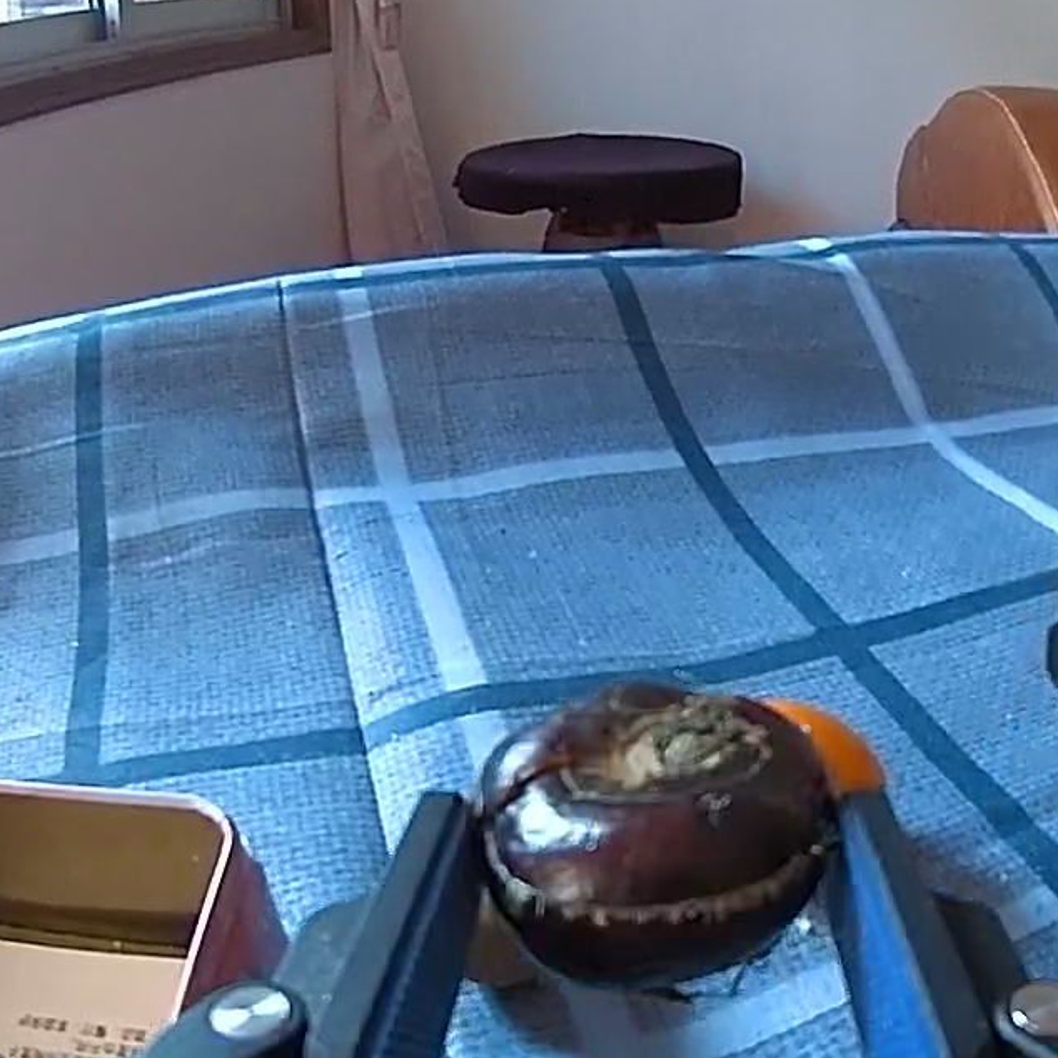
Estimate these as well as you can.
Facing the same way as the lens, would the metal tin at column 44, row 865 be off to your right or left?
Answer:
left
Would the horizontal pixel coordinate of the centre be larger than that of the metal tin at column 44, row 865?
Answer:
yes
